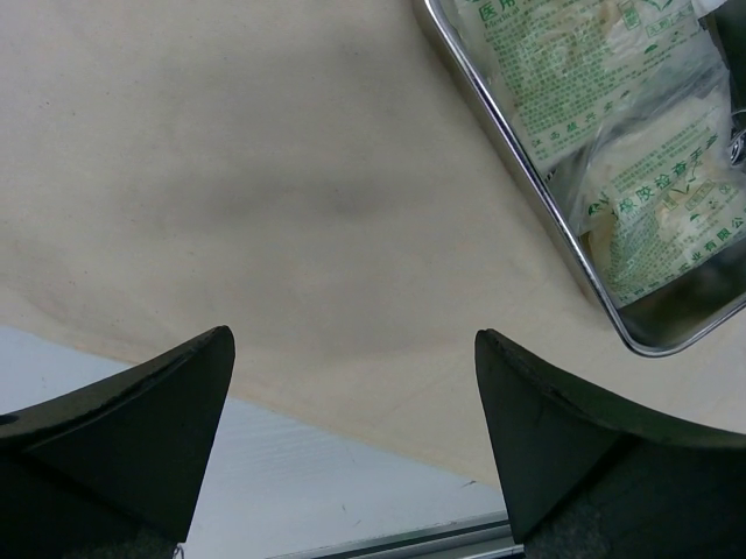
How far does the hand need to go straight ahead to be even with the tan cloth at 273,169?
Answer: 9.8 centimeters.
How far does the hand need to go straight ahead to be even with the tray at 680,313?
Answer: 6.5 centimeters.
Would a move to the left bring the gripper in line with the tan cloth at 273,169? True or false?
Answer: True.
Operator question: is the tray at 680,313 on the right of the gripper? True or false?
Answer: True.
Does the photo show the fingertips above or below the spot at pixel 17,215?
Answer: Below.
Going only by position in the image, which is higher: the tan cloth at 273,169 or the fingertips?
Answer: The tan cloth at 273,169.
